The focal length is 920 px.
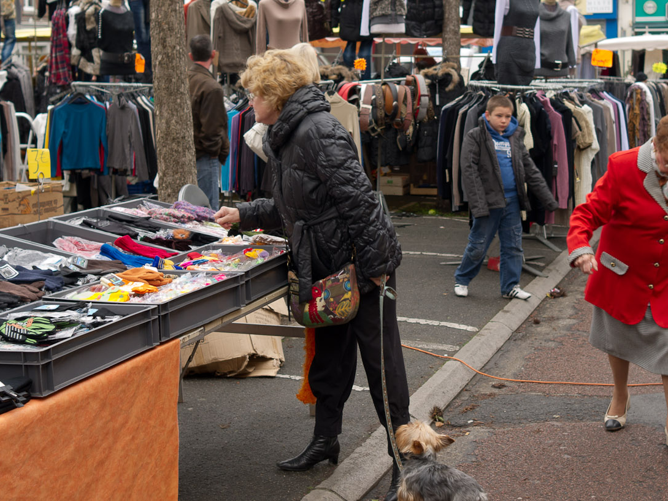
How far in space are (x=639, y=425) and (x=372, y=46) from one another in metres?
9.41

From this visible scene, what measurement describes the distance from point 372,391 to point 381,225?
0.81m

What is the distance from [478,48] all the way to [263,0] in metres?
13.7

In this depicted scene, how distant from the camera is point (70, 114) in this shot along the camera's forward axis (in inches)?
410

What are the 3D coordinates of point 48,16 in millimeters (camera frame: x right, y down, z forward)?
(-4897, -4025, 15977)

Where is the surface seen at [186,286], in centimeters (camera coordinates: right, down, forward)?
(-63, 15, 396)

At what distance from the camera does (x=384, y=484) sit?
464 centimetres

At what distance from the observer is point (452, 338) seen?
23.2 feet

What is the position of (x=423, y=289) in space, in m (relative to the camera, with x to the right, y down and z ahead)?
(0.84, 0.37, 8.61)

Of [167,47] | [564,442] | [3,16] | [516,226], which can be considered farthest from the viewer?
[3,16]

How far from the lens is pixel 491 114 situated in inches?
317

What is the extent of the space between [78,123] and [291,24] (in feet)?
9.24

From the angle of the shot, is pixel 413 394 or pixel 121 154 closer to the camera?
pixel 413 394

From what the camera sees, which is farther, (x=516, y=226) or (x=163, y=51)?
(x=516, y=226)

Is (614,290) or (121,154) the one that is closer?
(614,290)

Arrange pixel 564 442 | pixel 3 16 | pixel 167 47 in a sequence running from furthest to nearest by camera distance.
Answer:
pixel 3 16 → pixel 167 47 → pixel 564 442

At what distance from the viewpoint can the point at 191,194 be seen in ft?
20.3

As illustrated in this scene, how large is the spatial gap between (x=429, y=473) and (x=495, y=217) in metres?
5.26

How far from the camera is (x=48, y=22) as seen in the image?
22.8 m

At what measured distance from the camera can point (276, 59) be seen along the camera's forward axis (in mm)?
4104

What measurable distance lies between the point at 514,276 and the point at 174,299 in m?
5.17

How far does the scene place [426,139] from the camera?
11.6 m

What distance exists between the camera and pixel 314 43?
16855 mm
